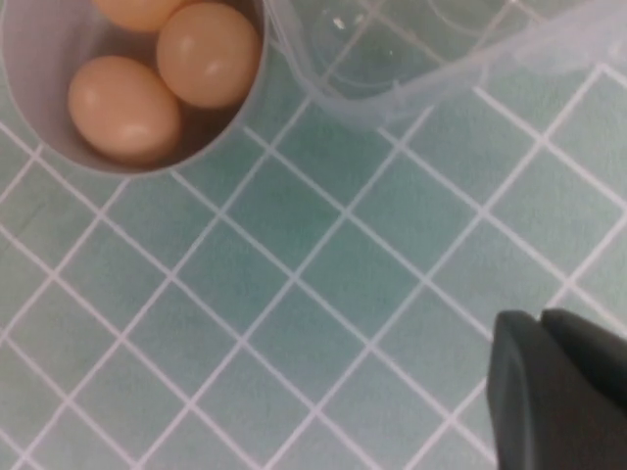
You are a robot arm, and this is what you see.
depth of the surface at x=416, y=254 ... 10.9 in
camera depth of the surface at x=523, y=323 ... 4.2 in
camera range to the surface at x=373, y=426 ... 11.0 in
